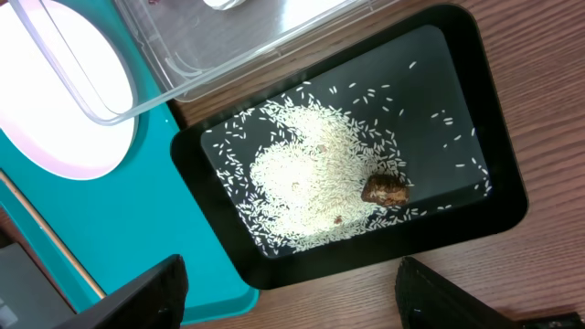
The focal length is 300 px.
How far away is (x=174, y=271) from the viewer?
0.09 metres

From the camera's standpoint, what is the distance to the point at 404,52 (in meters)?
0.25

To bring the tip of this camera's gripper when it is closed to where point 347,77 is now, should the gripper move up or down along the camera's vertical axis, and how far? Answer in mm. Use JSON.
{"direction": "up", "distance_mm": 111}

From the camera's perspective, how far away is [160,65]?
0.29m

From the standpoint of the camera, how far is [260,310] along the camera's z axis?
0.38 m

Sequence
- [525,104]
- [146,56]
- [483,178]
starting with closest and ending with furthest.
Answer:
1. [525,104]
2. [483,178]
3. [146,56]

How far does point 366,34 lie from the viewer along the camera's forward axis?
25.0 centimetres

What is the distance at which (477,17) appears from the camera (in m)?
0.23

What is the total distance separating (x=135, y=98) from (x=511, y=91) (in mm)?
350

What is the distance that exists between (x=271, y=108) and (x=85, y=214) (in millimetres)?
296

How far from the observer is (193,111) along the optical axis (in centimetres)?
30.7

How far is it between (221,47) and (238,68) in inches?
0.98

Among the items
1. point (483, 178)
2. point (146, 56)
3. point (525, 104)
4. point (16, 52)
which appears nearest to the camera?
point (525, 104)

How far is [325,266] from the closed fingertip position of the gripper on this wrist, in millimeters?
234

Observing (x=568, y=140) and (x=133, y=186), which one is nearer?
(x=568, y=140)

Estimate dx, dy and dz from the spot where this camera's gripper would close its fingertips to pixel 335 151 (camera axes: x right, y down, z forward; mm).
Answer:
(43, -46, 191)

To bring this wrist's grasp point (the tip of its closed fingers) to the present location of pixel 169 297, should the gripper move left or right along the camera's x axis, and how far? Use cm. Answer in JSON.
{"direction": "left", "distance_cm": 3.3}

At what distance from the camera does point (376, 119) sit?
26.8 centimetres

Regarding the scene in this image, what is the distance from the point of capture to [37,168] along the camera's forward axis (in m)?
0.38

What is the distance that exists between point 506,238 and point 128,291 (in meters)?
0.33

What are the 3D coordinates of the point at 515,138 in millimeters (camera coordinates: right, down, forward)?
(194, -21, 252)

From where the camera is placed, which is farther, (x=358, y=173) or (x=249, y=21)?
(x=358, y=173)

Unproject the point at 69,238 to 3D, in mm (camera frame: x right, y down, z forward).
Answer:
(-307, 104, 408)

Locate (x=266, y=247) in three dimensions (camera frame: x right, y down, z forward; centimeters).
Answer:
(-2.7, 9.7, 34.2)

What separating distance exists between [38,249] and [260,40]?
0.42 m

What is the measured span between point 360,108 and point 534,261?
225 millimetres

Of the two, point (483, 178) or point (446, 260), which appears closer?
point (483, 178)
